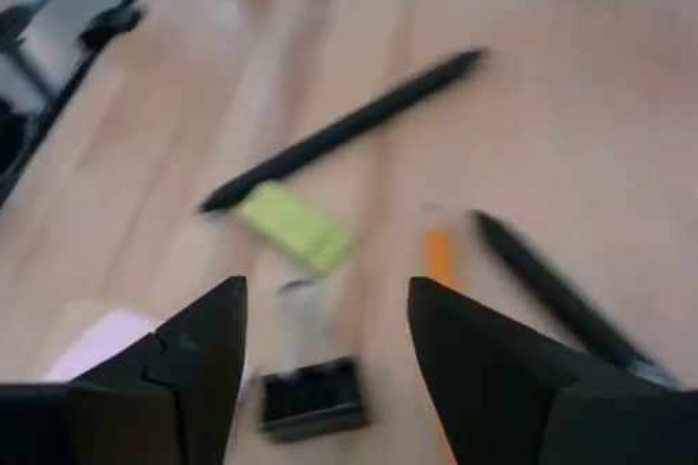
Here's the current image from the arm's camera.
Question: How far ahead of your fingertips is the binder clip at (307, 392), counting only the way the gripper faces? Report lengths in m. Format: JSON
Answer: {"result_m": 0.015}

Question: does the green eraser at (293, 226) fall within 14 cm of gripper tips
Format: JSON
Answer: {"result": true}

